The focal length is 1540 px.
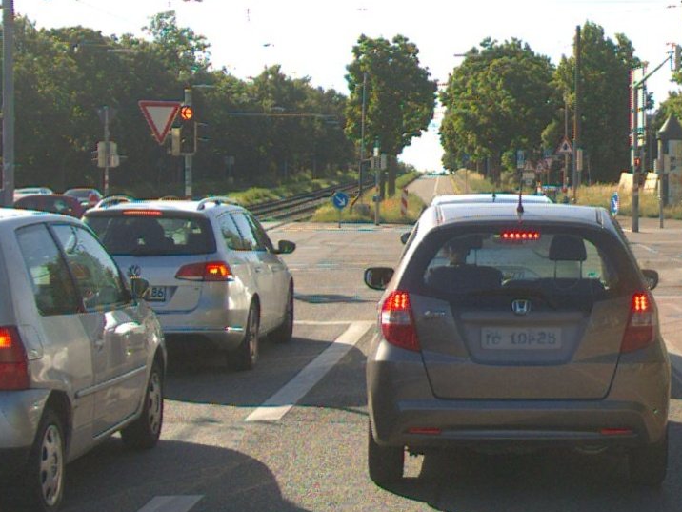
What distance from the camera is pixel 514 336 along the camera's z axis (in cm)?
806

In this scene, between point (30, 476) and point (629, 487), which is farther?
point (629, 487)

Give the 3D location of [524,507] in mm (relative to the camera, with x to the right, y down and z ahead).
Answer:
(919, 1207, 7722)

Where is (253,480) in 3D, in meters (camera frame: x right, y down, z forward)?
(-0.47, 1.17, 8.58)

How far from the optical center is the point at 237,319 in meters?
13.7

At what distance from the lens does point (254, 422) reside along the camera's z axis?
10.8m

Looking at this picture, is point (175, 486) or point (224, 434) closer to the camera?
point (175, 486)

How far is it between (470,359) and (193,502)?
1.55 m

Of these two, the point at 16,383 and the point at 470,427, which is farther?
the point at 470,427

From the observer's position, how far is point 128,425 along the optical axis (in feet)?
30.0

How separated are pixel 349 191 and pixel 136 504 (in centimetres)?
5062

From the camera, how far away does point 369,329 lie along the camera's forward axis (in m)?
18.1

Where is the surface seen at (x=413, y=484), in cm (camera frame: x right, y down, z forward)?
(40, 118, 843)

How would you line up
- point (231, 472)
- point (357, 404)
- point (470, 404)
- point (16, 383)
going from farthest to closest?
point (357, 404) > point (231, 472) > point (470, 404) > point (16, 383)

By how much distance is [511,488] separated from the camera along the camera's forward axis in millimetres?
8255

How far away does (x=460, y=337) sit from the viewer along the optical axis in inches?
317

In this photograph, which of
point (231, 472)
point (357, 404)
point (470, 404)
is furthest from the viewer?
point (357, 404)

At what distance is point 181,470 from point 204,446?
712 millimetres

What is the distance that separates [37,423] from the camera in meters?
7.40

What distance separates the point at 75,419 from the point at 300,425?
310 cm

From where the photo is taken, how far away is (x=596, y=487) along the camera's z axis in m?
8.33

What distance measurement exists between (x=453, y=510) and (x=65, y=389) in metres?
1.96

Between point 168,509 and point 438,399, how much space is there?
145cm
